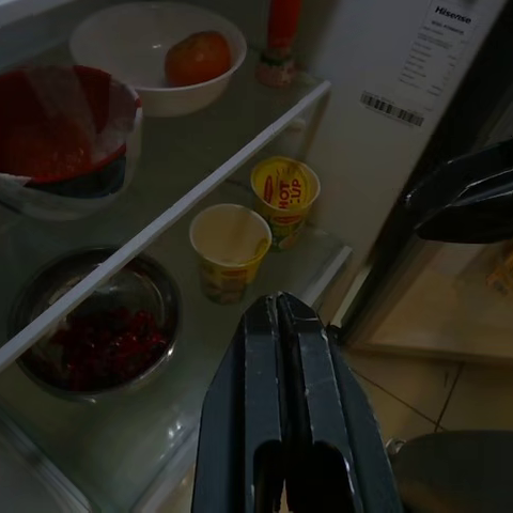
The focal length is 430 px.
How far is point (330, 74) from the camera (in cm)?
47.8
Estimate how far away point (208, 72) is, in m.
0.441
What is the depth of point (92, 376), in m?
0.504
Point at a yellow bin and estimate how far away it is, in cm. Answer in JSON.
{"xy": [284, 184], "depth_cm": 60.1}
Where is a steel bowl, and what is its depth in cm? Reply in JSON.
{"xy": [142, 285], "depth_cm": 56.7}
